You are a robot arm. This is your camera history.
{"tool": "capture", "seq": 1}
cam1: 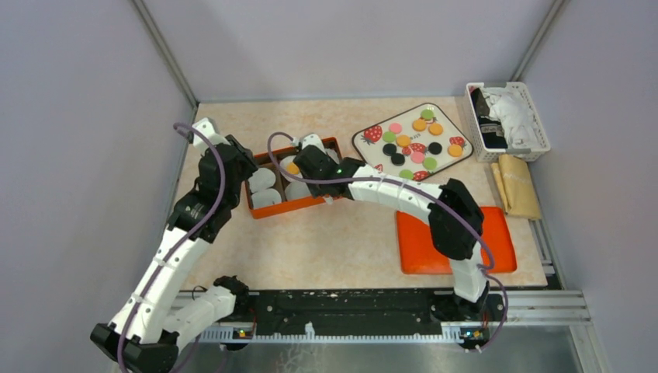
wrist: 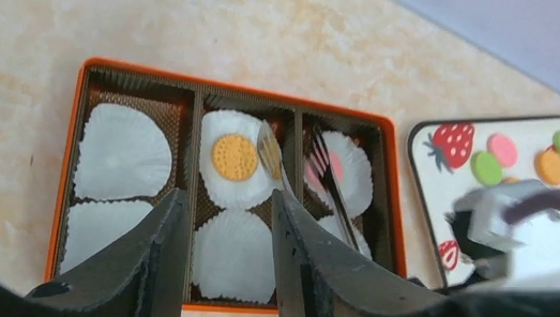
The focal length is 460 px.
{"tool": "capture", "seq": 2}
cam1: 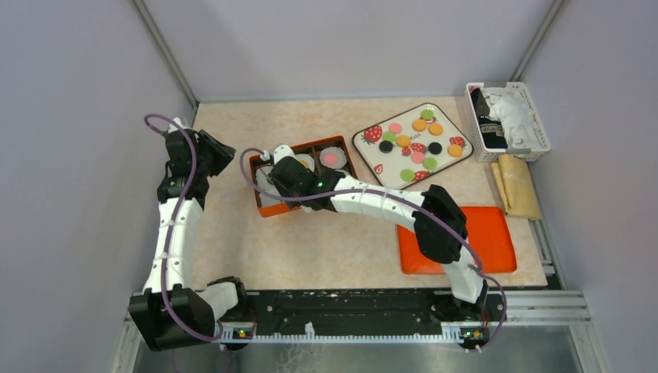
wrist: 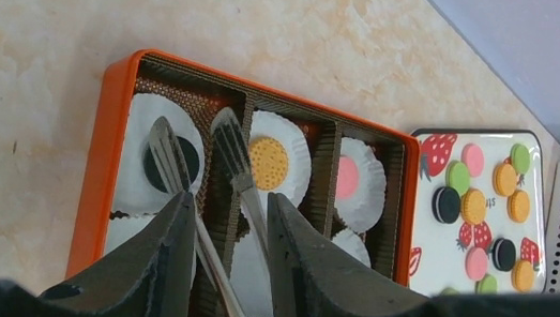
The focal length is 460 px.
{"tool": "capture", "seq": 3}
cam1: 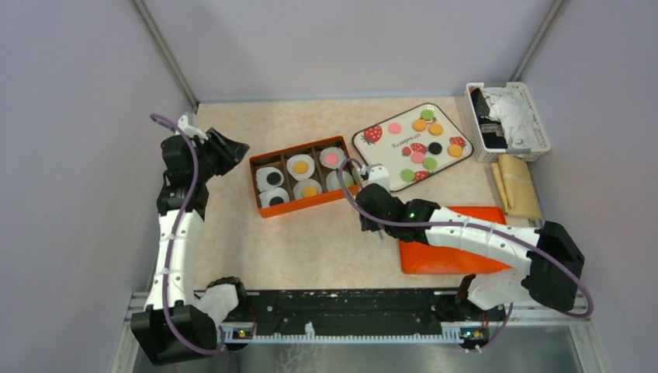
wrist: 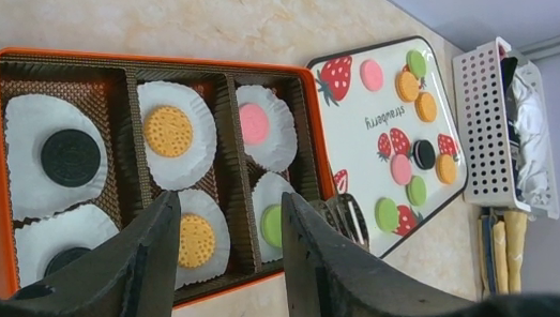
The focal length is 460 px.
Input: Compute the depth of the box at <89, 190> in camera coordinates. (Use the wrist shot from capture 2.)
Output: Around 12.6 inches
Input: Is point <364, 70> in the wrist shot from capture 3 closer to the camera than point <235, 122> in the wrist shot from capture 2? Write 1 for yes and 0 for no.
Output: 0
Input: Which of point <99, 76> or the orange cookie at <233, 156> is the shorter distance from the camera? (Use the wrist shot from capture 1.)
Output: Point <99, 76>
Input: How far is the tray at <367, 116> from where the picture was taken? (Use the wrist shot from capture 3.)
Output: Around 25.9 inches
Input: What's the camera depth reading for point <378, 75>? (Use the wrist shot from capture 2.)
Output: Around 21.6 inches
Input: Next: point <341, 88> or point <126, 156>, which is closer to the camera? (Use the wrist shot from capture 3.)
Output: Point <126, 156>
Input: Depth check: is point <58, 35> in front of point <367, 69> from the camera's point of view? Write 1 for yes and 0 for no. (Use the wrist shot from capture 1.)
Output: 1
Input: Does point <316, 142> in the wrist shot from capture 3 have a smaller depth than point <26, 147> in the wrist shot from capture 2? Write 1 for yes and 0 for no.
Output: 0
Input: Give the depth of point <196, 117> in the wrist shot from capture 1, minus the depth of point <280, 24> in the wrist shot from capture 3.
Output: -5.8 inches
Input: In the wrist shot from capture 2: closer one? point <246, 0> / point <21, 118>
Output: Point <21, 118>
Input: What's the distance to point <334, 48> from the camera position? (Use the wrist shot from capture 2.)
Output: Around 19.8 inches
